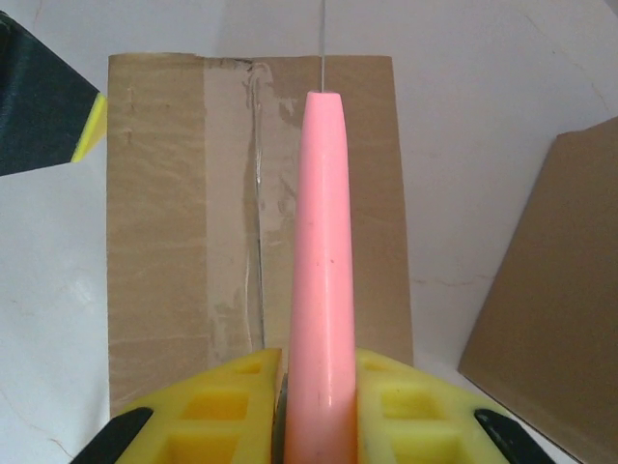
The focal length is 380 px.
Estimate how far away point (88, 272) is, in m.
0.325
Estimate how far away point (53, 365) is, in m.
0.319
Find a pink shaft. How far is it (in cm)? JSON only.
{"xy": [321, 420], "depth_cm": 5.9}
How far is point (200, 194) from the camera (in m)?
0.169
